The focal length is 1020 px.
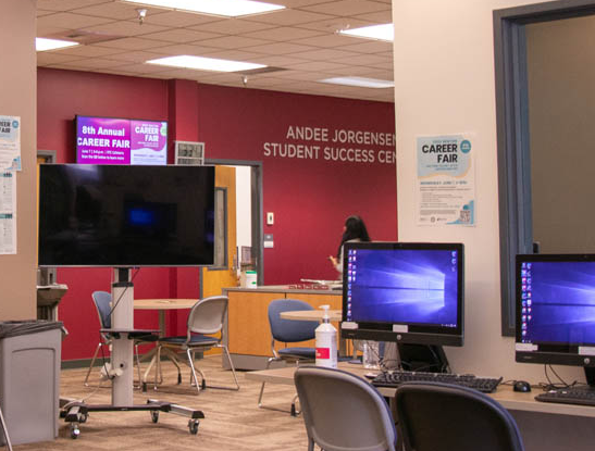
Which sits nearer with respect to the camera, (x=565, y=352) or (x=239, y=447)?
(x=565, y=352)

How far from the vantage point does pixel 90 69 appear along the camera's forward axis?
11295 mm

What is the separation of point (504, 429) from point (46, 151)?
8471mm

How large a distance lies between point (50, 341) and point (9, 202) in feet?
3.43

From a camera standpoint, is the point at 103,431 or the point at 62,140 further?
the point at 62,140

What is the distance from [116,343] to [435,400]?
4239 mm

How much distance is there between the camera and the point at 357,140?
13.9 m

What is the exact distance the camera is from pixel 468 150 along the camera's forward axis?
14.7 feet

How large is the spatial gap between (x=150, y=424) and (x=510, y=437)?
15.2 feet

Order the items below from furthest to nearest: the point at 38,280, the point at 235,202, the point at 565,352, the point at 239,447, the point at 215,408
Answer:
the point at 235,202, the point at 38,280, the point at 215,408, the point at 239,447, the point at 565,352

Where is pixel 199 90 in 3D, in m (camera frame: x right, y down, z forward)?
(-1.18, -1.62, 12.24)

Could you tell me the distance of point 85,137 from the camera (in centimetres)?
1115

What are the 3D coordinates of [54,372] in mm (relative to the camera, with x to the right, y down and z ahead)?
(-1675, 1014, 7048)

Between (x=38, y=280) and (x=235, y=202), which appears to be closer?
(x=38, y=280)

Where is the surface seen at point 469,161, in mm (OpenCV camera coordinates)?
(755, -282, 4466)

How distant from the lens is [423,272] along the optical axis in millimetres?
4356

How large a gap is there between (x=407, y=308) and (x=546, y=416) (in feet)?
2.44

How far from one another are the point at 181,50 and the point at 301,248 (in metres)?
3.76

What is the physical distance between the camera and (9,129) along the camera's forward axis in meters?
7.25

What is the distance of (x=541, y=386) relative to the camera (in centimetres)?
409

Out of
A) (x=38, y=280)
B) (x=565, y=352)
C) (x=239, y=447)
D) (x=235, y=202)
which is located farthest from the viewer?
(x=235, y=202)

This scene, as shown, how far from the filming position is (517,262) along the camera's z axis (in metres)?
4.01

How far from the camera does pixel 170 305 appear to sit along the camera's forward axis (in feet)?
31.2
